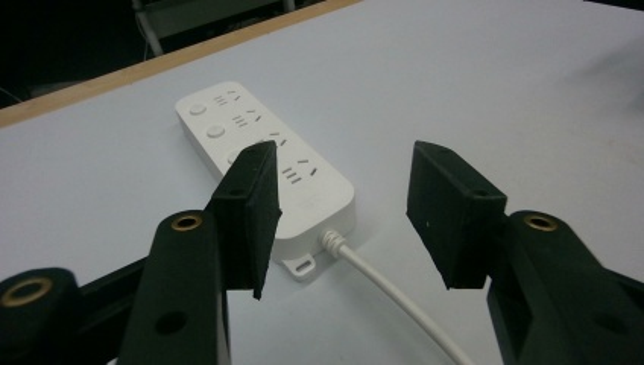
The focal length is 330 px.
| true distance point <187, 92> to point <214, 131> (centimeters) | 14.5 |
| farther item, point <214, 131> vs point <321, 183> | point <214, 131> |
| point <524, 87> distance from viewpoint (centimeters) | 35.3 |
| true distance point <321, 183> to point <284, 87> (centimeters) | 19.2 |
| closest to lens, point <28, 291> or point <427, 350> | point <28, 291> |
